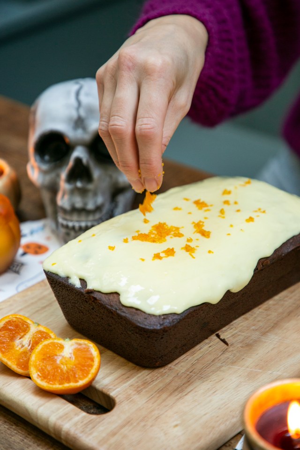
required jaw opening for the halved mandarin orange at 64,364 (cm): 5.7
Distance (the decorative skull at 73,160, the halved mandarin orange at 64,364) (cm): 26.9
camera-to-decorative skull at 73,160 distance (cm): 85.7
